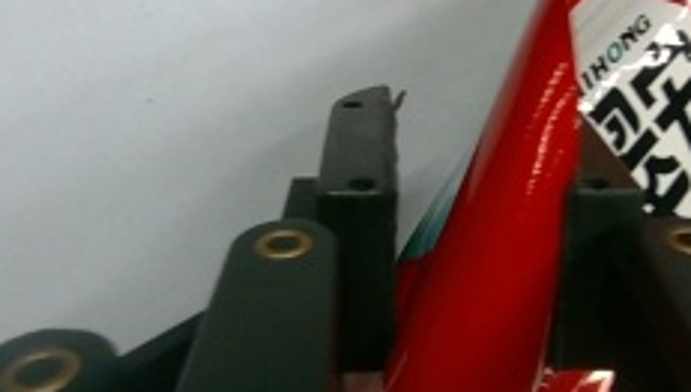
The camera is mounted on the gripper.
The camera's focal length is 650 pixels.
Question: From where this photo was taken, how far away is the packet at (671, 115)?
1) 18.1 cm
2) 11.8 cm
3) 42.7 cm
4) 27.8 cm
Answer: 2

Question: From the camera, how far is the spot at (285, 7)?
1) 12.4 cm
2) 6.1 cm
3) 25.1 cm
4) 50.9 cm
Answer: 1

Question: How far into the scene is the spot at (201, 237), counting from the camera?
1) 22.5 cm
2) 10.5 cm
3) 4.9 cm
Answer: 2

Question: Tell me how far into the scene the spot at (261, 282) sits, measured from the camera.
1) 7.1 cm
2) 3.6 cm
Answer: 1

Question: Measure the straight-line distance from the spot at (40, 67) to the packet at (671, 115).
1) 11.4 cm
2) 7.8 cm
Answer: 1

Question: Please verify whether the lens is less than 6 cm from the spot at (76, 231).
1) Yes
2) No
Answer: 2

